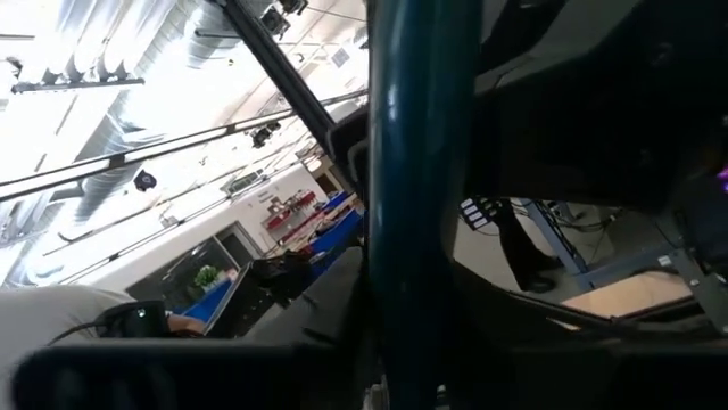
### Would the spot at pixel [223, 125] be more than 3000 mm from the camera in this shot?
Yes.

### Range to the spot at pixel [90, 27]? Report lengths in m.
About 2.126 m.

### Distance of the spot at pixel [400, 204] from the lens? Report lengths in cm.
About 7.4 cm.

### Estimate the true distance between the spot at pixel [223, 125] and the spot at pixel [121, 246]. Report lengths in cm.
About 205.3 cm.

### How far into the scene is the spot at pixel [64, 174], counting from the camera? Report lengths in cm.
About 270.5 cm.

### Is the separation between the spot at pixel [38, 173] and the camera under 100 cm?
No.

